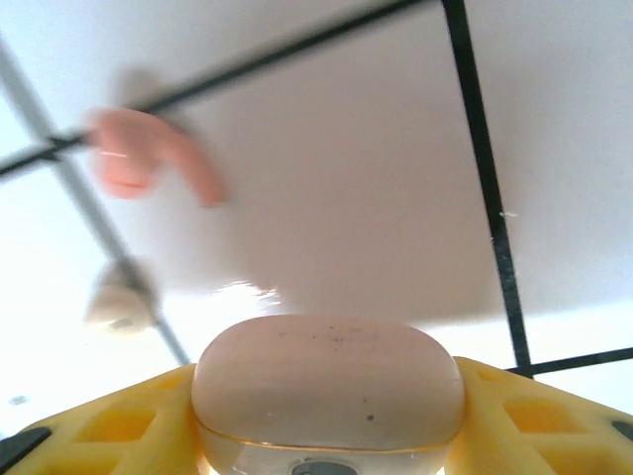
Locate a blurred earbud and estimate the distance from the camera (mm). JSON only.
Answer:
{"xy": [149, 163], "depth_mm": 86}

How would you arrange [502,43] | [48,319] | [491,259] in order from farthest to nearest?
1. [48,319]
2. [491,259]
3. [502,43]

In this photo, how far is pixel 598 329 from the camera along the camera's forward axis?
10.2cm

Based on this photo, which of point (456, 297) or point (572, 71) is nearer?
point (572, 71)

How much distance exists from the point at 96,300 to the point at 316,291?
6.3 cm

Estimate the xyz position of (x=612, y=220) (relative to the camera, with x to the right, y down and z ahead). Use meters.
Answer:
(0.069, -0.005, 0.090)

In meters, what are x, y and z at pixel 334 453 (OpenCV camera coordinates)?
(0.003, 0.038, 0.070)

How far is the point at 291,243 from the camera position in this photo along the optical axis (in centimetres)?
10.2

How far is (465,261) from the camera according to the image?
9.9 centimetres

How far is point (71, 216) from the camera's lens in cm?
10.7

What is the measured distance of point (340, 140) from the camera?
89 mm

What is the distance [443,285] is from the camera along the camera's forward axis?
10.2 centimetres

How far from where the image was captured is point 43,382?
0.139 metres

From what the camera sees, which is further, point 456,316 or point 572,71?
point 456,316

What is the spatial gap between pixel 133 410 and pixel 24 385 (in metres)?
0.104

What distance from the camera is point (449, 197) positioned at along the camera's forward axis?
0.092 metres

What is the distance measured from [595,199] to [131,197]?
0.356ft

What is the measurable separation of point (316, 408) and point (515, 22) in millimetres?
82
